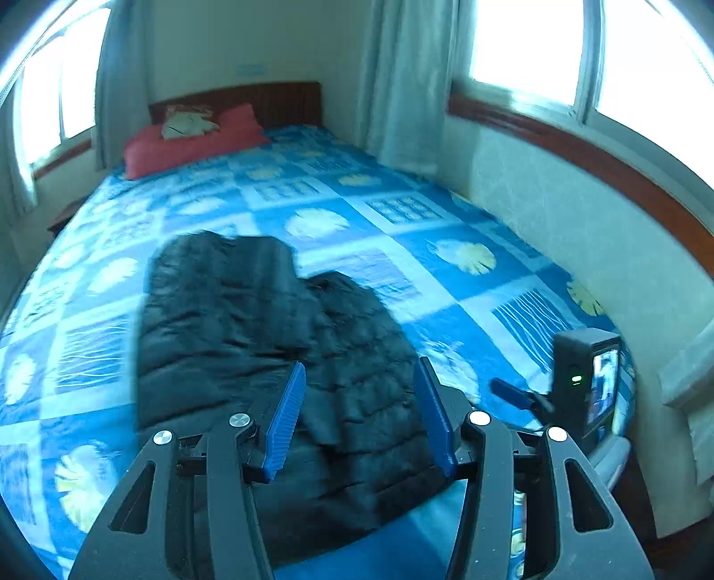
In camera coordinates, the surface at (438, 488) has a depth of 22 centimeters.
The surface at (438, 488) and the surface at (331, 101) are 186 centimeters apart.
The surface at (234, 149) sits 114 centimeters from the camera.
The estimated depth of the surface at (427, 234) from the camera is 60 centimeters.
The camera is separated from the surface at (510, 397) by 24 centimeters.
